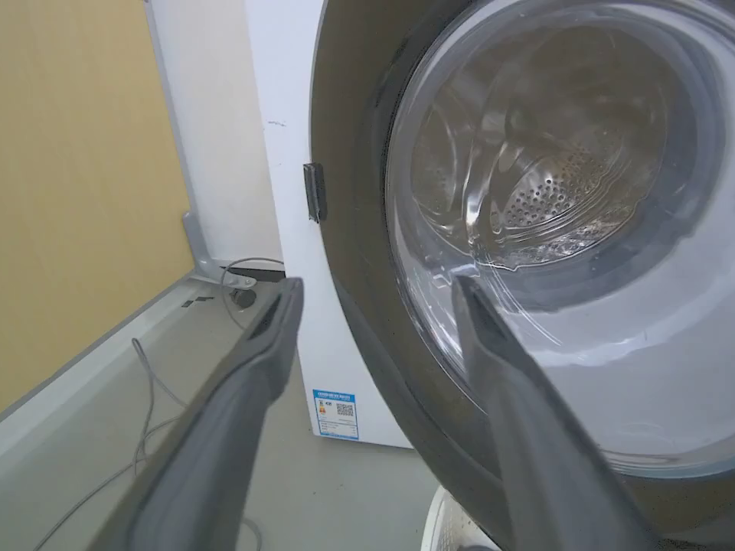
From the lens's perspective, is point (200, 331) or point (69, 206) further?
point (200, 331)

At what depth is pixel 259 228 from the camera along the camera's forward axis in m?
1.090

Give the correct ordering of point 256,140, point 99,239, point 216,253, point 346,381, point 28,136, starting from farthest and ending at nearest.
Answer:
point 216,253 > point 256,140 > point 99,239 > point 28,136 > point 346,381

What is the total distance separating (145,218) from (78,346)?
325 mm

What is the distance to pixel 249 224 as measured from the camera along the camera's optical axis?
109.2 centimetres

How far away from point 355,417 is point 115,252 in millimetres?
675

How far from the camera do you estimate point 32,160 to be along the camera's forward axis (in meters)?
0.674

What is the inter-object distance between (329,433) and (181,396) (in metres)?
0.353

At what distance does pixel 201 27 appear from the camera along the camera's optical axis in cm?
85.5

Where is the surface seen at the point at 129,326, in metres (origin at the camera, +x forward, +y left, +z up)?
(0.933, 0.586, -0.125)

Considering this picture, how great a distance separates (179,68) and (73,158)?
0.348 m

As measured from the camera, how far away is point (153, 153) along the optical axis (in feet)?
3.031

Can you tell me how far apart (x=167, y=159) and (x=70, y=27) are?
32.9 centimetres

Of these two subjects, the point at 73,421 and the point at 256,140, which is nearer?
the point at 73,421

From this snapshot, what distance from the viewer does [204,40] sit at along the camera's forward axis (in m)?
0.869

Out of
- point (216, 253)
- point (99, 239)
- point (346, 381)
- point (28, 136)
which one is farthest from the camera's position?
point (216, 253)

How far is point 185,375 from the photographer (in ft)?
2.783

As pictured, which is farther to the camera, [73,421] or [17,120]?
[73,421]

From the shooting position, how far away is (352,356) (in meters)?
0.537

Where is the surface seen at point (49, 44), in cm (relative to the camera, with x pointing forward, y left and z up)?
(66.7, 59.0, 42.9)

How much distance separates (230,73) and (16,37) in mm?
398

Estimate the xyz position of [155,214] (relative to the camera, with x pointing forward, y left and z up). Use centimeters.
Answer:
(95.5, 54.0, 15.4)

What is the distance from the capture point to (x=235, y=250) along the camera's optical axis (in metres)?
1.147
